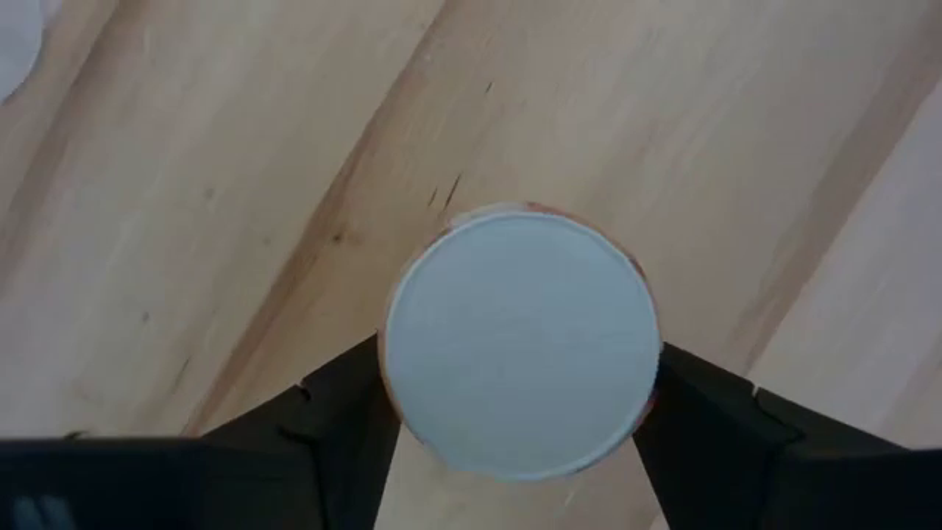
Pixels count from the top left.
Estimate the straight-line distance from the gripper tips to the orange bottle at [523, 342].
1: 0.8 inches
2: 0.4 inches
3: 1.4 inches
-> 3: 1.4 inches
